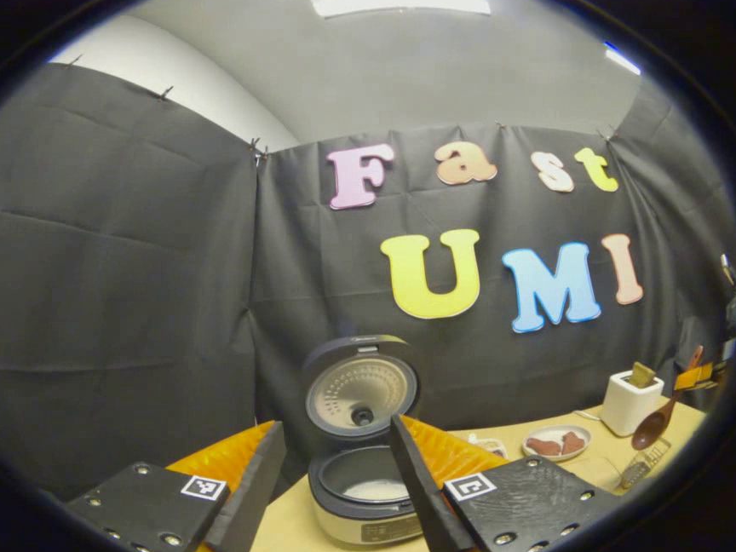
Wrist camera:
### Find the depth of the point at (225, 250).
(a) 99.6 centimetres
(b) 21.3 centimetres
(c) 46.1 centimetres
(a)

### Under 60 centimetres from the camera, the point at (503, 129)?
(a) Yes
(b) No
(b)

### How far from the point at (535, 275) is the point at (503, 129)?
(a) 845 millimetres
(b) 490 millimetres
(a)

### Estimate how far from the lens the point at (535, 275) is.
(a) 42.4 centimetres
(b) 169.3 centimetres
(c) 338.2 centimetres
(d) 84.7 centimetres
(d)

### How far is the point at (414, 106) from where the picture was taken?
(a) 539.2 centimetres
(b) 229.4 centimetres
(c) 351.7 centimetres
(b)

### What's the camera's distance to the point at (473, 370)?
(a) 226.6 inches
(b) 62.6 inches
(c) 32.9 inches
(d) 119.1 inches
(c)

